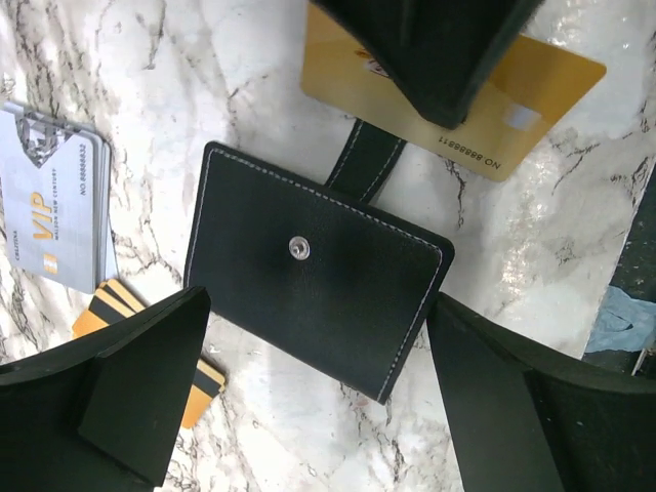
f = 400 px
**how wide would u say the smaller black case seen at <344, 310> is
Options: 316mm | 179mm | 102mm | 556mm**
102mm

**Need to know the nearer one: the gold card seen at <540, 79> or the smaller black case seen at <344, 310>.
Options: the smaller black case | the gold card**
the gold card

